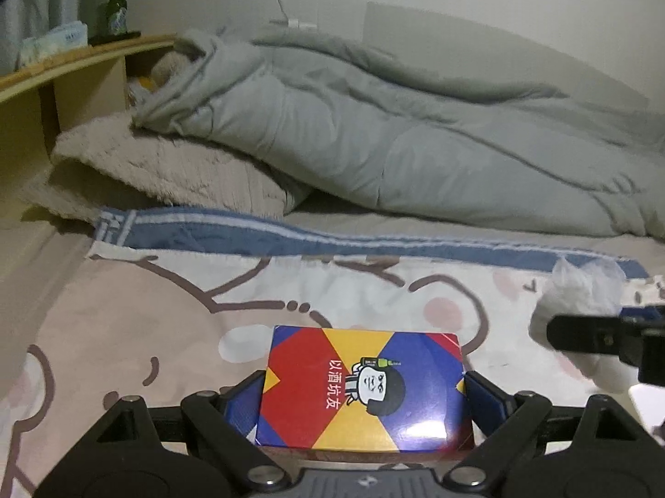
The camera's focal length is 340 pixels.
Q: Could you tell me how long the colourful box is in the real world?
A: 8.3cm
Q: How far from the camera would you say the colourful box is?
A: 13.6cm
